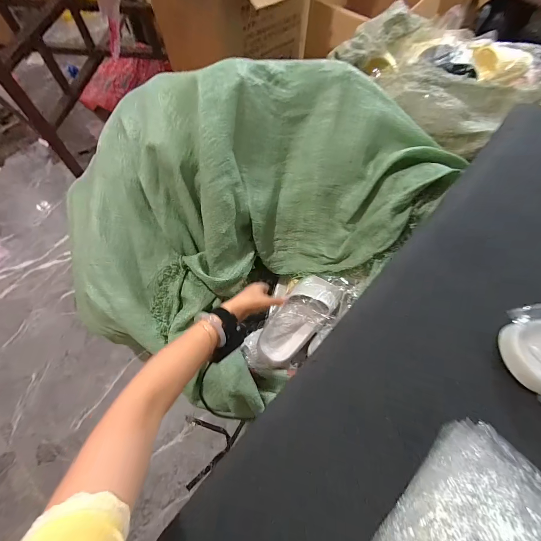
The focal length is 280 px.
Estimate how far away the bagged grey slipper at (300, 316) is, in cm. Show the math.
Edges: (327, 281), (264, 359)
True span parallel to the image plane ≈ 23.1 cm
Span in pixels = √((327 - 264)² + (359 - 281)²) = 100 px
Distance from the camera = focal length · true span / span in pixels = 280 · 23.1 / 100 = 64.7 cm
